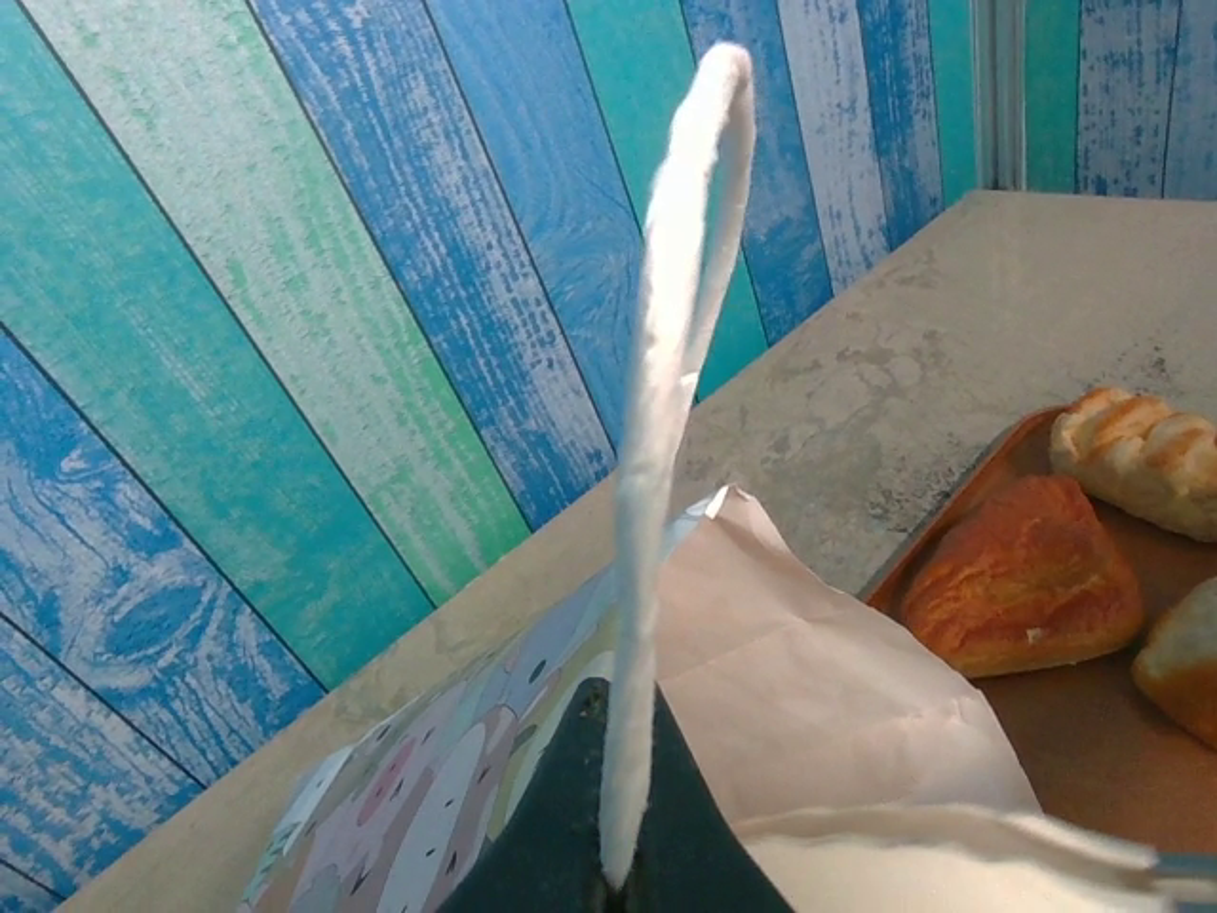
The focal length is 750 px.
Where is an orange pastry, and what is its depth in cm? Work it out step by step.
Position in the image: (1023, 588)
Edge pixels: (968, 515), (1060, 664)
Apparent size = √((1060 − 968)² + (664 − 515)²) = 175 px
True size ≈ 8.3 cm
Distance from the camera = focal length × true size / apparent size = 750 × 8.3 / 175 = 35.6 cm
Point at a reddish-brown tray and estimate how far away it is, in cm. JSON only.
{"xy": [1113, 769], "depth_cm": 31.7}
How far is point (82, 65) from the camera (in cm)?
35.7
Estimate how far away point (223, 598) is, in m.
0.471
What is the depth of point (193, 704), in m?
0.478
